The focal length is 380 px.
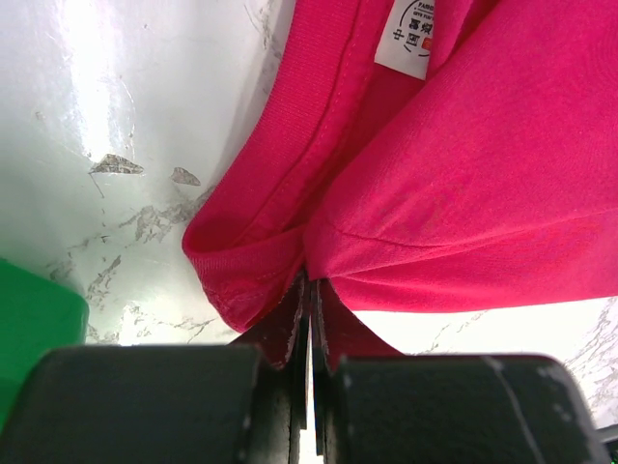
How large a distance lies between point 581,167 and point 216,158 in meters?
0.136

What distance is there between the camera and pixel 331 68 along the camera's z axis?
0.110 metres

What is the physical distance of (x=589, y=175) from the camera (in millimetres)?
147

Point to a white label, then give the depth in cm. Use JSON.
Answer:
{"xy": [410, 40], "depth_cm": 10.8}

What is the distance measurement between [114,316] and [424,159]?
0.127 meters

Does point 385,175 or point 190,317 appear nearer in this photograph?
point 385,175

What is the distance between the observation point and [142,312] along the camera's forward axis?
0.483ft

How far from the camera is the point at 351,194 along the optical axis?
0.393ft

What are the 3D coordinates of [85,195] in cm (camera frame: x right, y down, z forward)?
(-7.1, -1.2, 11.5)

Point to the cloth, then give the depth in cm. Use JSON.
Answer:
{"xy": [483, 174], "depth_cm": 13.4}

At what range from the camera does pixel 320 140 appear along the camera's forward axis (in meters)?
0.121

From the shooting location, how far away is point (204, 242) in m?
0.133

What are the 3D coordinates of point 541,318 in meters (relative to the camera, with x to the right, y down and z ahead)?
(0.147, 0.055, 0.243)

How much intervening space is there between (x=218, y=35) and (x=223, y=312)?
97 mm

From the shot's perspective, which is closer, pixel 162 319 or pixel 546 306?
pixel 162 319

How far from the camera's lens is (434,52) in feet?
0.352

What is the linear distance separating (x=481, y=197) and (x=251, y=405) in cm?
12.7

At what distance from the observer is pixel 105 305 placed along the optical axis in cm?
14.0

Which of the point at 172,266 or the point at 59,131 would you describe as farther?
the point at 172,266
